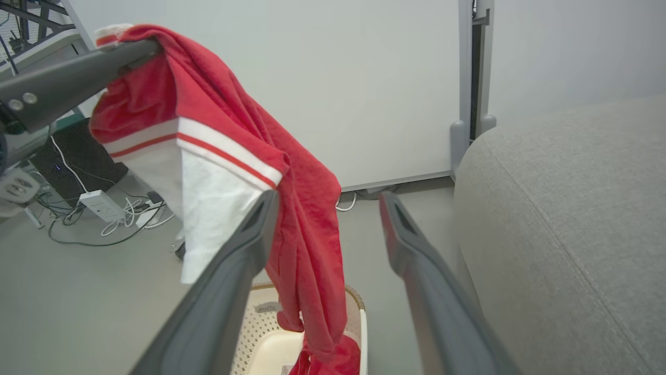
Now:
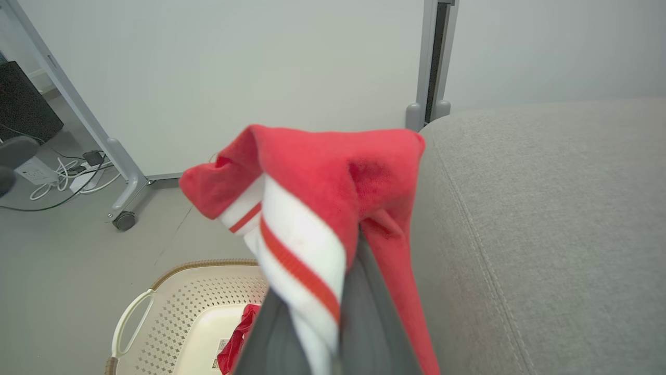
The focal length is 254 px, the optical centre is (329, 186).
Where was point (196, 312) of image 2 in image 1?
[257, 337]
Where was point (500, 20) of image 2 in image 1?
[537, 32]
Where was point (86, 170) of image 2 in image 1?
[150, 207]
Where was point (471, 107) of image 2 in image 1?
[517, 119]
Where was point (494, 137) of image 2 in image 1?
[555, 139]
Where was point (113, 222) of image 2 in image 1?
[176, 252]
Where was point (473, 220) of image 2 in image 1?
[550, 219]
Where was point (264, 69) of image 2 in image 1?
[311, 103]
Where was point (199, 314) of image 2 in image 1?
[260, 339]
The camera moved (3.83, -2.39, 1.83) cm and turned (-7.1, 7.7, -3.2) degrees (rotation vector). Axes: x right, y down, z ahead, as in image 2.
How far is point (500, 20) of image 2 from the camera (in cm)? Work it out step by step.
Same point in image 1: (537, 32)
Lens distortion: too large to triangulate
Estimated depth ≈ 55.5 cm
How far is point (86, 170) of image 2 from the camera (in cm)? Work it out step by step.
Same point in image 1: (150, 207)
Lens distortion: too large to triangulate
Estimated depth ≈ 113.1 cm
